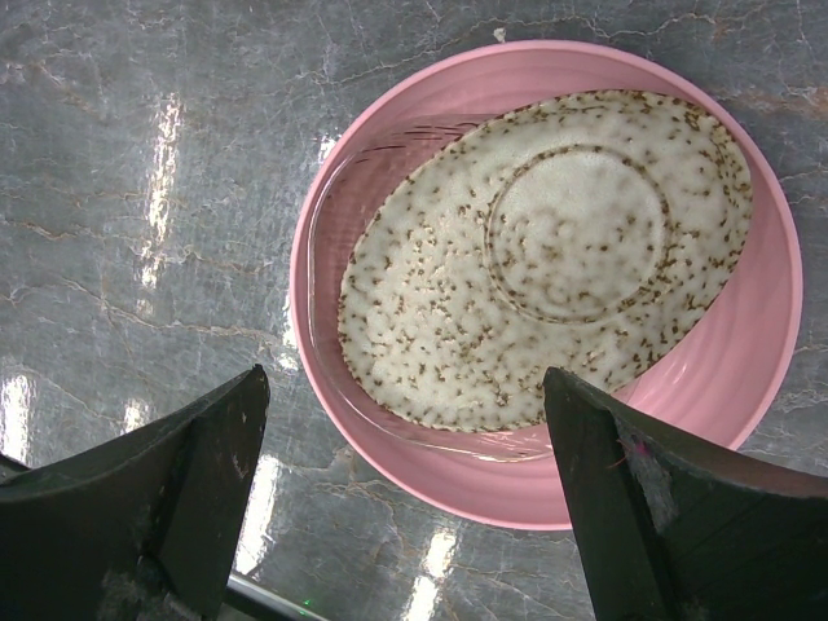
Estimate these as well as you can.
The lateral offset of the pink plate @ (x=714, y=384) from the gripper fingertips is 0.13 m to the right.
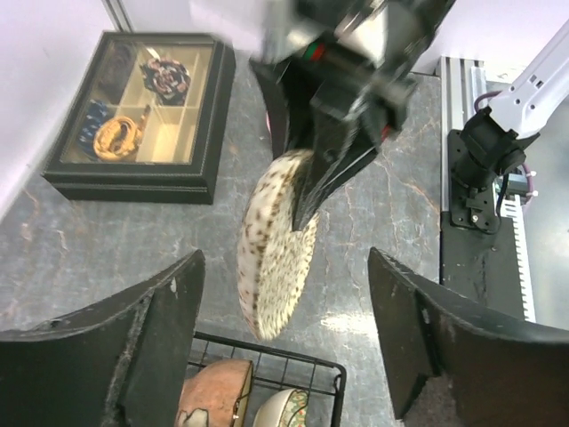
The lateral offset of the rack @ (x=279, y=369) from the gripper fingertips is 0.01 m to the left.
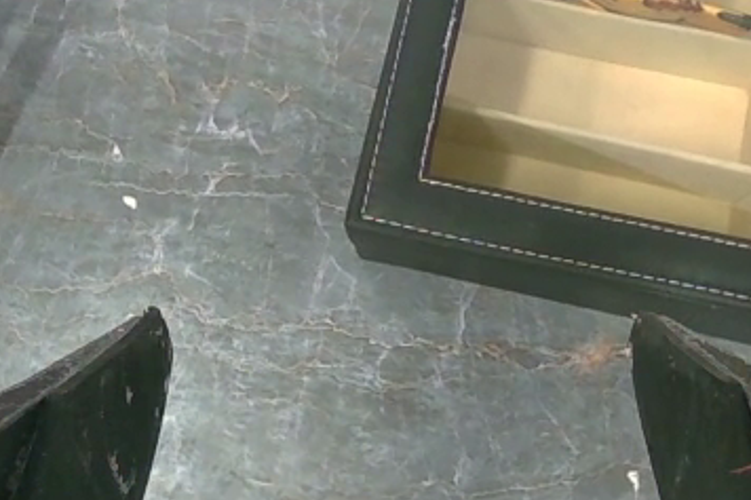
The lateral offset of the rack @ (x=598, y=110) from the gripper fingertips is 0.09 m to the right.
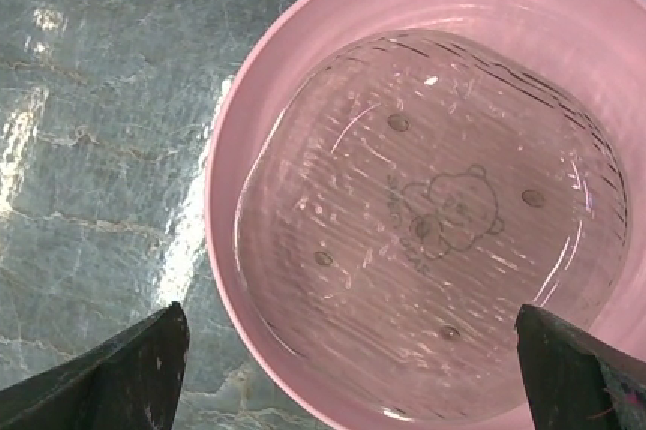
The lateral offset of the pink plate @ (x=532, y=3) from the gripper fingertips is 0.07 m to the right.
